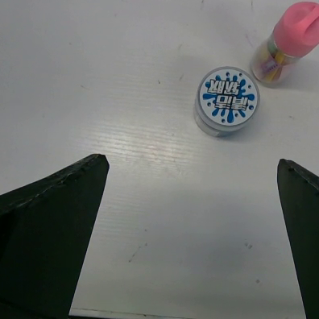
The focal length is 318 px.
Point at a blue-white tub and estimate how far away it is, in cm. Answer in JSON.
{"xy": [227, 100], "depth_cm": 31.4}
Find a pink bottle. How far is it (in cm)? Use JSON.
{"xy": [288, 45], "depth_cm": 28.4}
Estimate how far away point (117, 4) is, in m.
0.394
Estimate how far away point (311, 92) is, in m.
0.394
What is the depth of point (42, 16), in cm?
38.4
